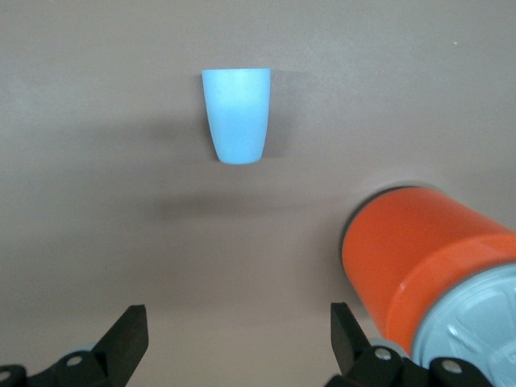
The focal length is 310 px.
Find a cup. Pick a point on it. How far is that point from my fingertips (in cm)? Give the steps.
Where the fingertips would meet: pixel (239, 308), depth ≈ 16.4 cm
Cup: pixel (236, 114), depth ≈ 33.8 cm
Forward = object depth - fingertip depth = 33.8 - 16.4 = 17.4 cm
Right of the fingertips ≈ -1.4 cm
Down from the fingertips ≈ -14.6 cm
Straight-line distance = sqrt(forward^2 + right^2 + down^2) = sqrt(17.4^2 + (-1.4)^2 + (-14.6)^2) = 22.8 cm
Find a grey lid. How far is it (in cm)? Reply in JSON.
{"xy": [477, 324], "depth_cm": 25.4}
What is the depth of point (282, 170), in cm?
42.3
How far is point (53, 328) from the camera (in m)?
0.492
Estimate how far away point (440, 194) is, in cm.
40.5
